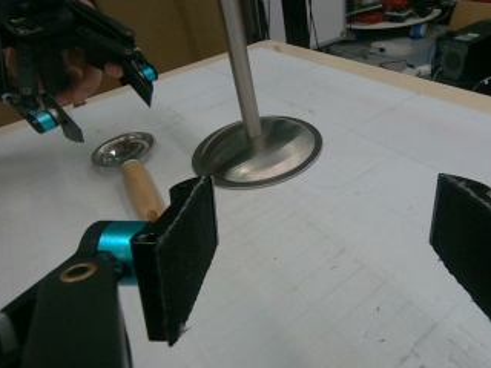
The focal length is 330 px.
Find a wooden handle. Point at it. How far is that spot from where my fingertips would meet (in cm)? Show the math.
Where the fingertips would meet: at (315, 203), depth: about 11.2 cm
Wooden handle: at (144, 193), depth: about 31.1 cm
Ahead = object depth - fingertip depth = 31.1 - 11.2 = 19.9 cm
Right of the fingertips: about -14.4 cm
Down from the fingertips: about 0.3 cm
Distance = sqrt(ahead^2 + right^2 + down^2) = sqrt(19.9^2 + (-14.4)^2 + 0.3^2) = 24.6 cm
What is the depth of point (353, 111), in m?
0.426
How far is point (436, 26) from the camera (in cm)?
248.6
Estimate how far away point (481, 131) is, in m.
0.353
